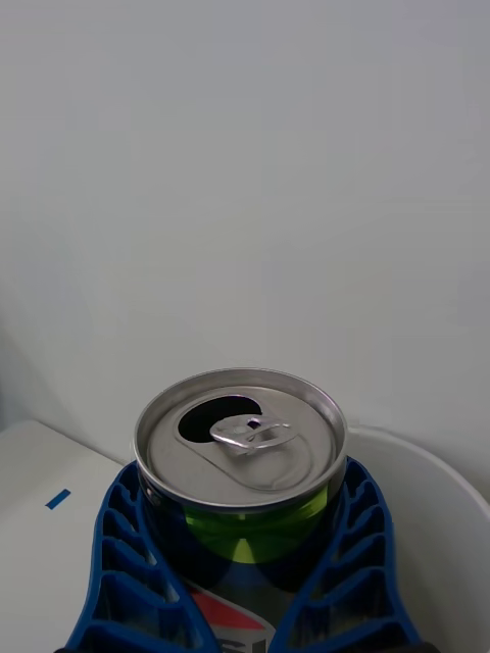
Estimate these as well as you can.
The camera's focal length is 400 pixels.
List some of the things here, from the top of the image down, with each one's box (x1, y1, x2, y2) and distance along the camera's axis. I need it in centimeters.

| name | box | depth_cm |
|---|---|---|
| white round bin | [348, 428, 490, 653] | 30.5 |
| blue tape piece | [46, 489, 70, 510] | 63.8 |

